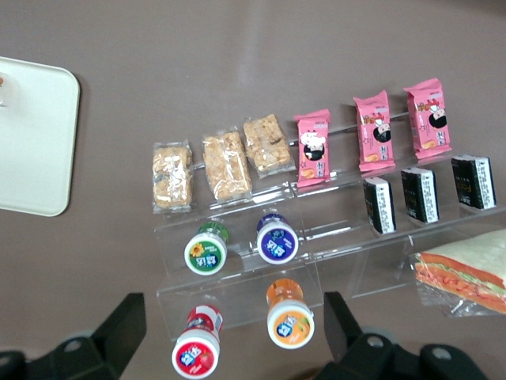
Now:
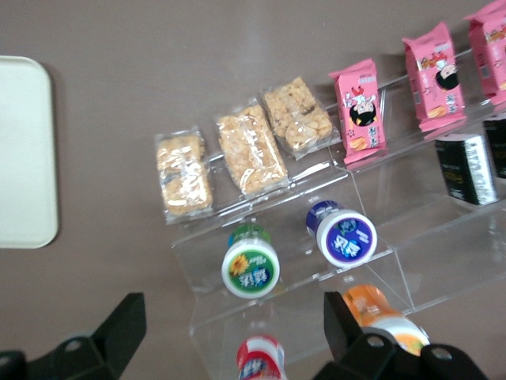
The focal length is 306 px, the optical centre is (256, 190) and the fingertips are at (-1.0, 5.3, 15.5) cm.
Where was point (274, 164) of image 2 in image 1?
[242, 179]
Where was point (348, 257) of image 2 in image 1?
[275, 256]
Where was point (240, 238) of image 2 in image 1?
[204, 232]
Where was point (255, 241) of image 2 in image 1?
[211, 235]
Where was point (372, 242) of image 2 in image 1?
[294, 248]
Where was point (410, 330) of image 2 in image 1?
[303, 310]
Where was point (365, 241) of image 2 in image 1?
[289, 247]
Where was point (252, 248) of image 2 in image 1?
[208, 239]
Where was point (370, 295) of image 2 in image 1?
[288, 286]
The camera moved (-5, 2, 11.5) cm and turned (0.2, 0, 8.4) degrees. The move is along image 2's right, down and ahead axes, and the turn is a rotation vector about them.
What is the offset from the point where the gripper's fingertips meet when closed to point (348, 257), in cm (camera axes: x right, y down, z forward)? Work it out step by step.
Same point in image 1: (275, 256)
Lens distortion: small
Corrected for the turn = (275, 256) rotated by (-0.2, 0, -8.4) degrees = (285, 254)
Parallax in x = 285 - 348 = -63 px
Pixels from centre = 285 - 256 = 29 px
Depth = (focal length * move right - pixels from centre * move ahead) / parallax = (306 * (-5) - 29 * 11.5) / (-63) = (-1530 - 333.5) / (-63) = -1863.5 / (-63) = 29.6 cm
Right of the camera = (x - centre x) * depth / focal length = (348 - 256) * 29.6 / 306 = 8.9 cm
Down from the camera = (y - centre y) * depth / focal length = (257 - 190) * 29.6 / 306 = 6.5 cm
From the fingertips = (right, down, depth) - fingertips = (8.9, 6.5, 29.6) - (-1.0, 5.3, 15.5) = (9.9, 1.2, 14.1) cm
Between the fingers? no
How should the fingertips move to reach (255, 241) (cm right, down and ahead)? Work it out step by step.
Same point in image 1: (211, 235)
Lens distortion: small
Corrected for the turn = (211, 235) rotated by (-0.2, 0, -8.4) degrees = (218, 242)
Parallax in x = 218 - 255 = -37 px
Pixels from centre = 218 - 256 = -38 px
Depth = (focal length * move right - pixels from centre * move ahead) / parallax = (306 * (-5) - (-38) * 11.5) / (-37) = (-1530 - (-437)) / (-37) = -1093 / (-37) = 29.5 cm
Right of the camera = (x - centre x) * depth / focal length = (255 - 256) * 29.5 / 306 = -0.1 cm
Down from the camera = (y - centre y) * depth / focal length = (241 - 190) * 29.5 / 306 = 4.9 cm
From the fingertips = (right, down, depth) - fingertips = (-0.1, 4.9, 29.5) - (-1.0, 5.3, 15.5) = (0.9, -0.4, 14.0) cm
Between the fingers? no
